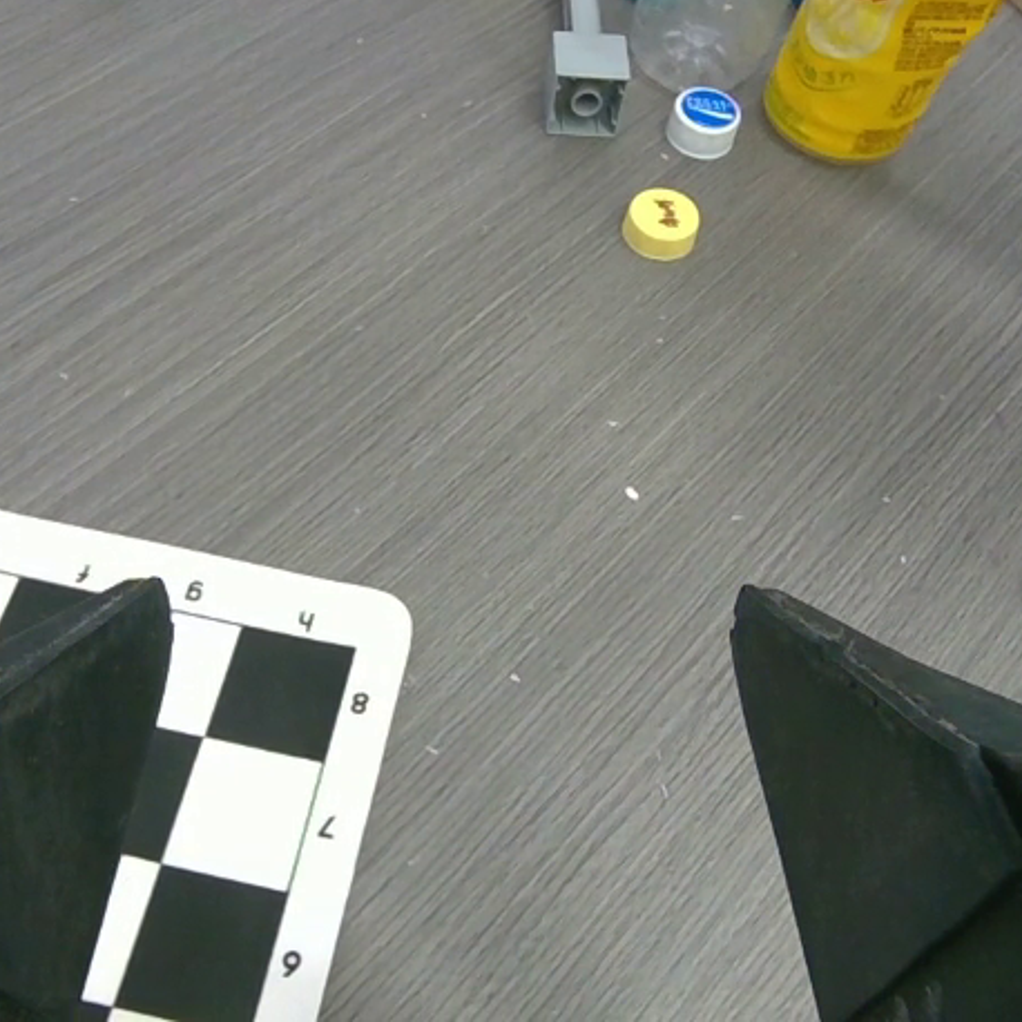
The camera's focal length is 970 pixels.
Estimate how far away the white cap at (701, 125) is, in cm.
43.7
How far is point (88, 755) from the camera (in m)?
0.117
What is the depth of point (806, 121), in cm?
41.5
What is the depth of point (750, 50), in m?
0.435
